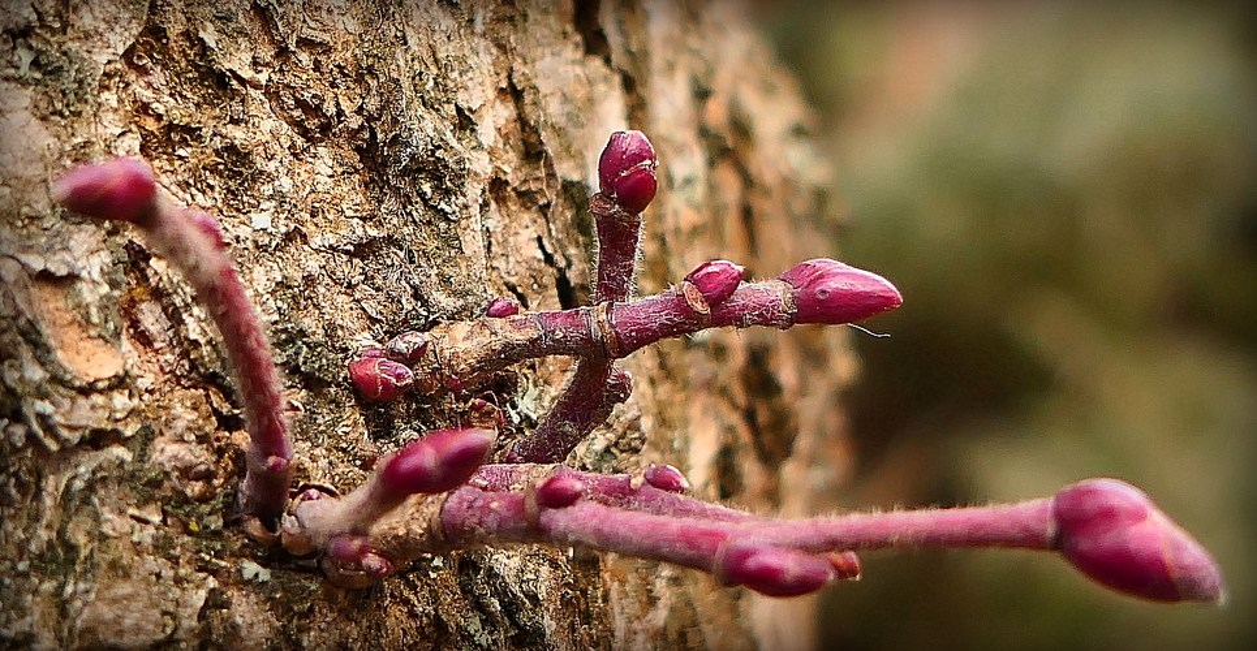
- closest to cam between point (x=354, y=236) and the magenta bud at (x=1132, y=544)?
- Looks like the magenta bud at (x=1132, y=544).
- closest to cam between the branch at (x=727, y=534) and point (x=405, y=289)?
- Looks like the branch at (x=727, y=534).
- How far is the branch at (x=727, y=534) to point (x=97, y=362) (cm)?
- Roughly 3.9 centimetres in a straight line.
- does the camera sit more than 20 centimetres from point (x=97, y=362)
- Nope.
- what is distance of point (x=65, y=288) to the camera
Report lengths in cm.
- Roughly 8.6 centimetres from the viewpoint.
